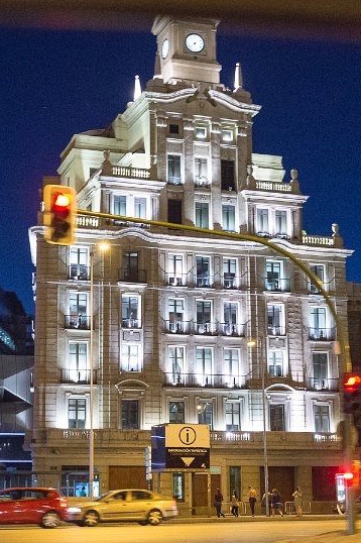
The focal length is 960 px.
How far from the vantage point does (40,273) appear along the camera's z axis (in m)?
68.2

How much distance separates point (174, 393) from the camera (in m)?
68.9

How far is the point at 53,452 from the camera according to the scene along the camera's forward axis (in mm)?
64986

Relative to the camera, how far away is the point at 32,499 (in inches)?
1650

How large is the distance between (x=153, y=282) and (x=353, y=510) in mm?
45968

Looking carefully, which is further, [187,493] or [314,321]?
[314,321]

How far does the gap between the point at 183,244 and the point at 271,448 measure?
53.5 feet

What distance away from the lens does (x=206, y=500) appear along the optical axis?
2415 inches

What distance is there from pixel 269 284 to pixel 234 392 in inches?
358

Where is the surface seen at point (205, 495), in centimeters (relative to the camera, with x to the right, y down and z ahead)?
(159, 1440, 6205)

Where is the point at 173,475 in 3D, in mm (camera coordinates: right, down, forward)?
(-450, 14015, 66102)

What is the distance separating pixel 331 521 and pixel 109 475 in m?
22.2

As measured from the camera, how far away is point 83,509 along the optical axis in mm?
41171

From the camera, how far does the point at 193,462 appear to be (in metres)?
54.6

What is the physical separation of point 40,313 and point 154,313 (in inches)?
324

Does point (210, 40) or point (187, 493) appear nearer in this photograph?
point (187, 493)

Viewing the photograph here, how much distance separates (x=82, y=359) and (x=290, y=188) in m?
21.6

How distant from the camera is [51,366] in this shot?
66438mm

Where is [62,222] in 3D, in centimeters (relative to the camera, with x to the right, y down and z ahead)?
(-240, -99, 1951)

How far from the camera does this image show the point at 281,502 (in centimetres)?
6953
